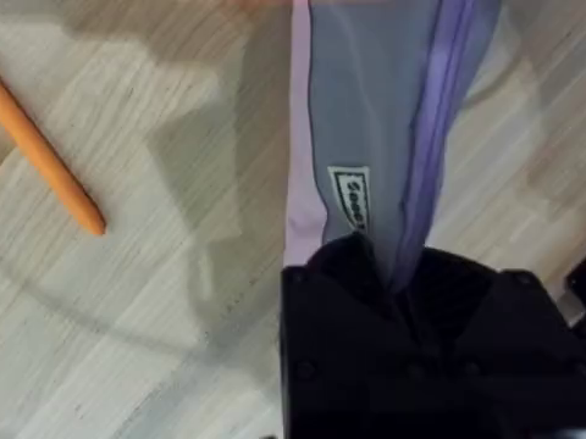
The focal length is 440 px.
**Question:** Which of the spot at (261,212) and the spot at (149,61) is at the greater distance from the camera?
**Answer:** The farther one is the spot at (261,212).

**Question:** Give me the range from the camera to the spot at (76,218). Report lengths in inches.
**Answer:** About 8.8 inches.

**Question:** How far is it from the spot at (195,268) over to the spot at (76,218) (inches)?
**Answer:** My estimate is 2.7 inches.

**Question:** Camera-to-spot at (153,256) range (inches)?
**Answer:** Estimated at 9.4 inches.

**Question:** camera to the spot at (254,231) distance pls
Report lengths in inches.
**Answer:** 9.9 inches.

**Question:** Depth of the spot at (248,60) from the viewer (inches)?
**Answer:** 8.8 inches.

